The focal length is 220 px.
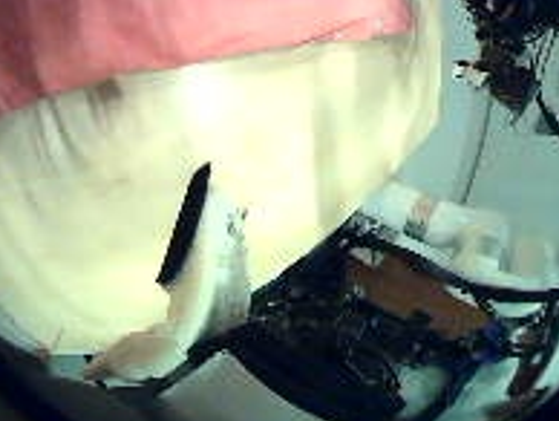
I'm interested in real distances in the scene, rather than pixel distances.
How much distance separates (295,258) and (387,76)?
32.3cm

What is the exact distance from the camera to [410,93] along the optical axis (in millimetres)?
356

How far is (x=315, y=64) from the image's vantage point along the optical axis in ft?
0.617

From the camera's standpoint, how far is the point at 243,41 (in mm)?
111

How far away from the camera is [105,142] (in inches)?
5.10

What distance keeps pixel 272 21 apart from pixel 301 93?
9.4 centimetres

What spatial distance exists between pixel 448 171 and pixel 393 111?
3.438 feet

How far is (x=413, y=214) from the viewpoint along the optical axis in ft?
1.341

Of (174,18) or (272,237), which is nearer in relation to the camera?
(174,18)

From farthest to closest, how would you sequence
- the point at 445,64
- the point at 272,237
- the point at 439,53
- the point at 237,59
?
the point at 445,64 → the point at 439,53 → the point at 272,237 → the point at 237,59

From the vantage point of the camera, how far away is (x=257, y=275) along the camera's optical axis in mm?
326

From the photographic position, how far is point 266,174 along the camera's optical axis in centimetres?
23.2

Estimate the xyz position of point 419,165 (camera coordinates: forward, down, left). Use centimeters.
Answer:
(120.3, -19.4, -84.7)

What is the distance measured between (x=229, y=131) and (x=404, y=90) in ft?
1.176

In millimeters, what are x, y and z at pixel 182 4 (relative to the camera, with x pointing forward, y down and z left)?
(77, -104, 60)

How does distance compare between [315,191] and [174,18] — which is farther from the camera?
[315,191]

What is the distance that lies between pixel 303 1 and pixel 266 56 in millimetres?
59

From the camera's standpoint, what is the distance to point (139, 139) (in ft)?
0.466

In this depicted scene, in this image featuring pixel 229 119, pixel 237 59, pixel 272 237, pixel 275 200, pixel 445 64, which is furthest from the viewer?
pixel 445 64

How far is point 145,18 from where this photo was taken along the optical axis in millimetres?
74

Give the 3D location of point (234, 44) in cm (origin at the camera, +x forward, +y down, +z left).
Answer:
(11.0, -10.1, 3.2)

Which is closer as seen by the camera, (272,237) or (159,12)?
(159,12)

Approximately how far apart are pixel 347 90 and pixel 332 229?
0.233 metres
